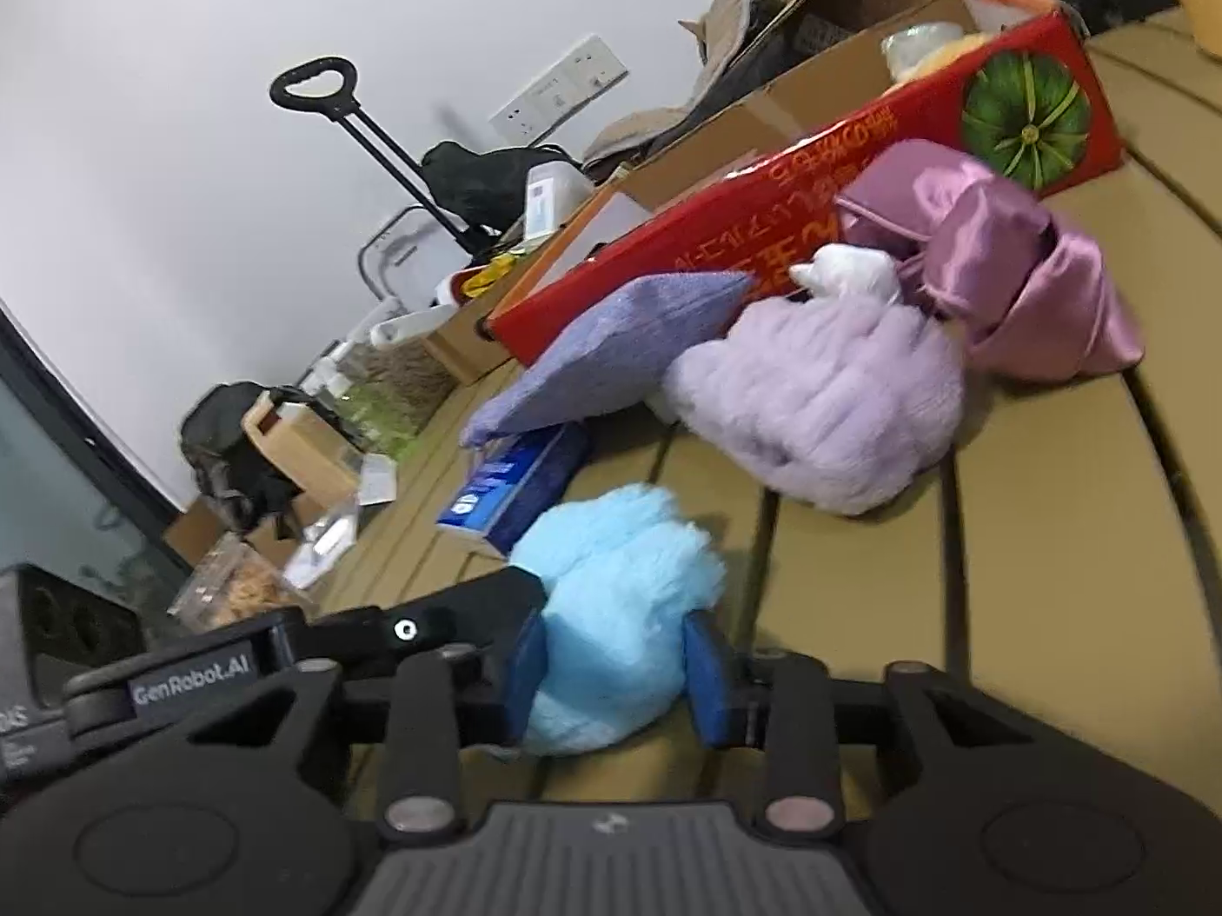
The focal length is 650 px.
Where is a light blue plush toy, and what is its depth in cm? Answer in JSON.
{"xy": [623, 568], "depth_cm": 14.5}
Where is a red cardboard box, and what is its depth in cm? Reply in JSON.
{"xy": [1025, 102], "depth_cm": 17.8}
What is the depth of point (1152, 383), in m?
0.122
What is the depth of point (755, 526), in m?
0.197
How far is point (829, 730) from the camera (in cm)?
7.4
